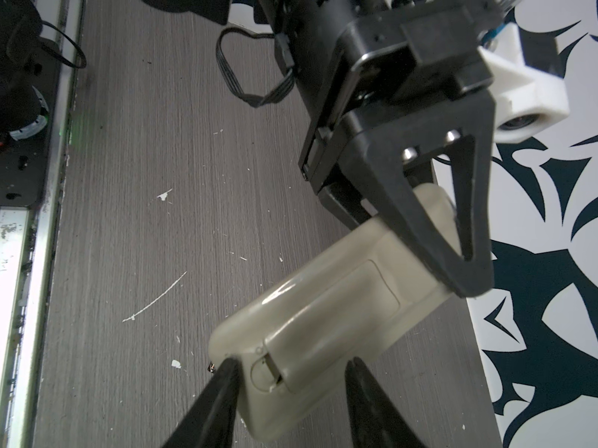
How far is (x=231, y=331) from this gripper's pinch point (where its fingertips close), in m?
0.027

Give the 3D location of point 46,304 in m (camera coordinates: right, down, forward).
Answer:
(-0.257, 0.076, 0.248)

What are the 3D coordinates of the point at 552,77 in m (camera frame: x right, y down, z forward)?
(0.134, -0.072, 0.136)

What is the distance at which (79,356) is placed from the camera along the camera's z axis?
0.803 feet

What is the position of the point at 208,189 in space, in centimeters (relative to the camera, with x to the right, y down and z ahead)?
(-12.9, -4.6, 35.3)

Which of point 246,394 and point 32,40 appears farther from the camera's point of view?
point 32,40

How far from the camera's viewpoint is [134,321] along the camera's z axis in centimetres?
27.3

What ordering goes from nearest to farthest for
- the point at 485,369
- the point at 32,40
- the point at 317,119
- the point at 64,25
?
the point at 317,119, the point at 32,40, the point at 64,25, the point at 485,369

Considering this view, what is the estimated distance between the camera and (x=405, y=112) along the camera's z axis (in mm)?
99

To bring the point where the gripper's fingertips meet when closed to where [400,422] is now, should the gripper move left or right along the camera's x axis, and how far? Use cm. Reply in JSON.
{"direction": "right", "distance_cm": 2.8}

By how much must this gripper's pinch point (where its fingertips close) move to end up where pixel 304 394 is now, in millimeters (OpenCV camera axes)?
(5, 11, 3)

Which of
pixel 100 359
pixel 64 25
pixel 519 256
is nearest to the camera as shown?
pixel 100 359

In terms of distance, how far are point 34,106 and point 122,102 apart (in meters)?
0.090

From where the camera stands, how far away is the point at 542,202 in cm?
49.3

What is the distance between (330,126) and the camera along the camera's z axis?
0.119 m

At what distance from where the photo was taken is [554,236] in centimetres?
47.7

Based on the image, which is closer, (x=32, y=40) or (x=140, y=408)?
(x=32, y=40)

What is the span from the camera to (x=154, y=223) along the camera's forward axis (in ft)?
1.013

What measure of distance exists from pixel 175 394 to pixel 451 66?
350 millimetres

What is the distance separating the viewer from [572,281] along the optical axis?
455 mm

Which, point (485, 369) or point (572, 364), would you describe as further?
point (485, 369)

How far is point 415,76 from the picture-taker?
3.43 inches

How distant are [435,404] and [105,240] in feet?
1.857

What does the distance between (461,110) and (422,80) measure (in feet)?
0.083

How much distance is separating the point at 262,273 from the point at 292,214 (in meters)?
0.103

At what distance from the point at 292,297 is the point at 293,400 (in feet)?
0.119

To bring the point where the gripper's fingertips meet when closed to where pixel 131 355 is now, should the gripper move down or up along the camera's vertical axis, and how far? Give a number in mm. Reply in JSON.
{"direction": "down", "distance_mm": 81}
